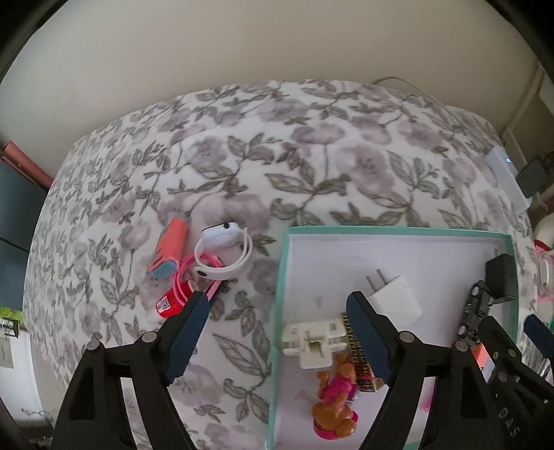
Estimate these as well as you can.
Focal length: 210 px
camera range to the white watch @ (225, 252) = 22 centimeters
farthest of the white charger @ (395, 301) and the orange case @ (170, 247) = The orange case
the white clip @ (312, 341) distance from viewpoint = 14 centimeters
